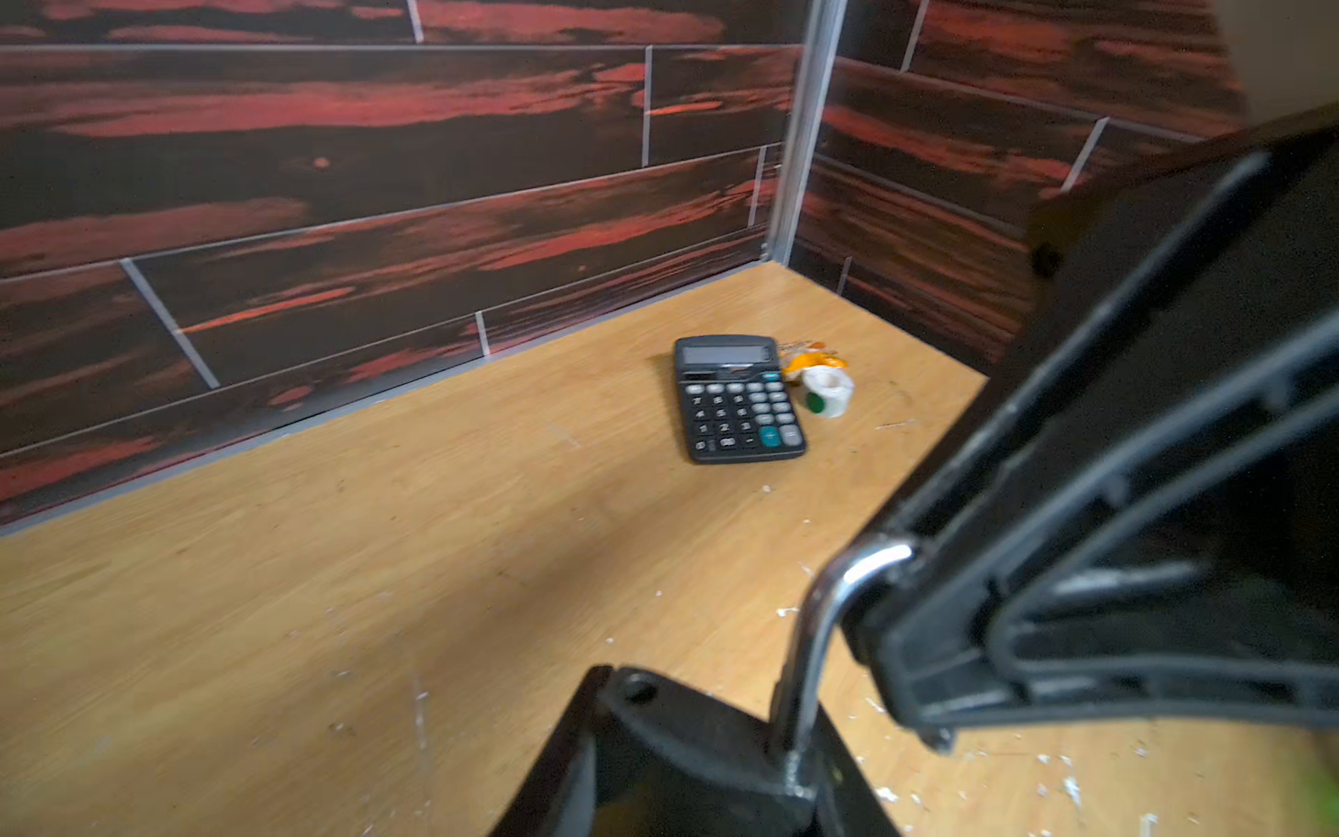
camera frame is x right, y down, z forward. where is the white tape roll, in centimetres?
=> (14.9, -4.1, 50.4)
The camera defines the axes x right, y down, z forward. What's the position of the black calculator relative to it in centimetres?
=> (5.0, -0.1, 46.0)
